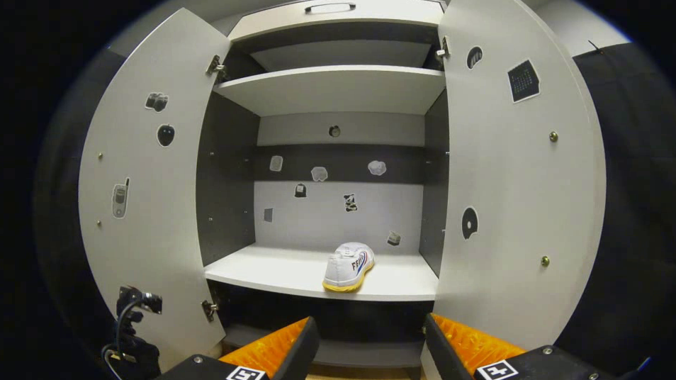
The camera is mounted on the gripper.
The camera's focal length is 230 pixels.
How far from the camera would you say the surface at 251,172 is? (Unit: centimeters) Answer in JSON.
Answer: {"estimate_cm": 66.9}
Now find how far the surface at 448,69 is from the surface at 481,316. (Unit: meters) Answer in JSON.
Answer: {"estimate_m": 0.441}
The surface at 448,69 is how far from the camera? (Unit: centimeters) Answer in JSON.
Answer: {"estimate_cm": 31.9}
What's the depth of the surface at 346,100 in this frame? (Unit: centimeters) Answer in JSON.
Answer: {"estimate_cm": 56.0}
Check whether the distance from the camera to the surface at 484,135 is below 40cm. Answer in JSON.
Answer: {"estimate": true}
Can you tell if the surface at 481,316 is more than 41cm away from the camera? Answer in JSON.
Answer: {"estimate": false}
